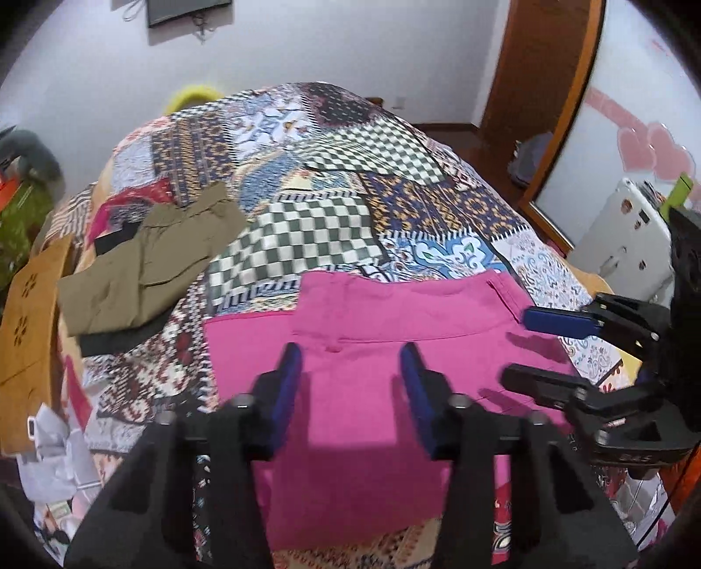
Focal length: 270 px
[INFO] busy patchwork quilt (x, y): (333, 210)
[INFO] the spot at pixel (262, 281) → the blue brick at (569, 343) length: Not in view
[INFO] folded olive garment position in the image: (149, 263)
